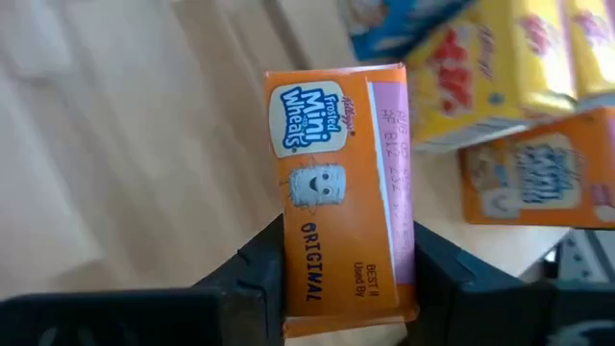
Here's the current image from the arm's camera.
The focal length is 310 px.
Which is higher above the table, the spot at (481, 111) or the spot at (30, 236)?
spot at (481, 111)
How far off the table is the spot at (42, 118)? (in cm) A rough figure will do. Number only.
0
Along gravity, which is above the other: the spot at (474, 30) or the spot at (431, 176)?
spot at (474, 30)
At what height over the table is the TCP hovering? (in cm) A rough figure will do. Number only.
18
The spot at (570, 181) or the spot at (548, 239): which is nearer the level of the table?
spot at (548, 239)
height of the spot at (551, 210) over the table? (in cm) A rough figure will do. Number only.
13
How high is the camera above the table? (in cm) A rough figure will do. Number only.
28
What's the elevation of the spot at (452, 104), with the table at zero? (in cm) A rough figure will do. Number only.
12
